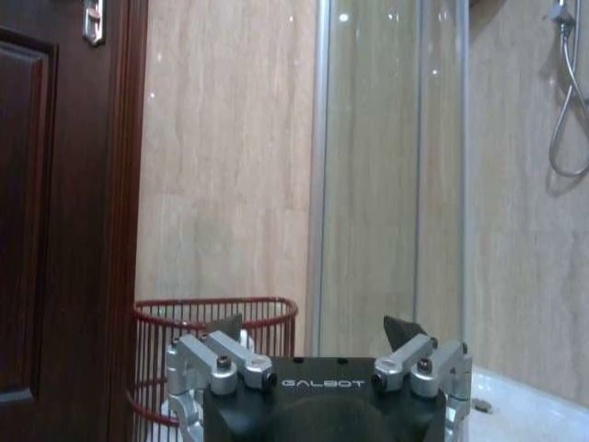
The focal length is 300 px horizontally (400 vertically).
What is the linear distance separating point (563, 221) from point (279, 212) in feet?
3.255

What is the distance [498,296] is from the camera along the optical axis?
3.918 feet

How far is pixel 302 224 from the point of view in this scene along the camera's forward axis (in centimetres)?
92.3

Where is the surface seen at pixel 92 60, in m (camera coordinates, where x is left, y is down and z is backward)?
(0.517, -0.304, -0.736)

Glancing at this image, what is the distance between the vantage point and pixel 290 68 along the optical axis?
0.911m

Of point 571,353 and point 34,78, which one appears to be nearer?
point 34,78

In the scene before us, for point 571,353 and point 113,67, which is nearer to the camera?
point 113,67

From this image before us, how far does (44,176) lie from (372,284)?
0.800 meters

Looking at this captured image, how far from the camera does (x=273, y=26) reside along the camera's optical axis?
88.5 centimetres

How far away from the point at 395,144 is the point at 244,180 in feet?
1.319

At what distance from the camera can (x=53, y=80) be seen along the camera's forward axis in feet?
2.292

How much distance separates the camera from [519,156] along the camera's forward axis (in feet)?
3.840

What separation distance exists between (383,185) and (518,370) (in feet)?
2.857

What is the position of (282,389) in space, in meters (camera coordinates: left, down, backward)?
(0.008, 0.053, -0.128)

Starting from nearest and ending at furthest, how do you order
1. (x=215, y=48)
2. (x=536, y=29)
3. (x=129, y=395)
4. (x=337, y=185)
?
1. (x=129, y=395)
2. (x=215, y=48)
3. (x=337, y=185)
4. (x=536, y=29)

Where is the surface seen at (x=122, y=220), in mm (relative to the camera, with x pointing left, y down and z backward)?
(403, -6, -674)

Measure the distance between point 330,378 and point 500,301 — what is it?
4.337 ft

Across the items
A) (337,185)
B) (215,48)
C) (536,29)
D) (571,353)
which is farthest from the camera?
(536,29)

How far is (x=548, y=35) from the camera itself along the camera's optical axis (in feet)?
3.692

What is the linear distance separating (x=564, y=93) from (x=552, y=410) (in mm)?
824

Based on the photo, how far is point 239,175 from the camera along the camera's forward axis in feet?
2.711

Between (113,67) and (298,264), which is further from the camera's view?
(298,264)

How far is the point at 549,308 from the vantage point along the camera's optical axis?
1.061 metres
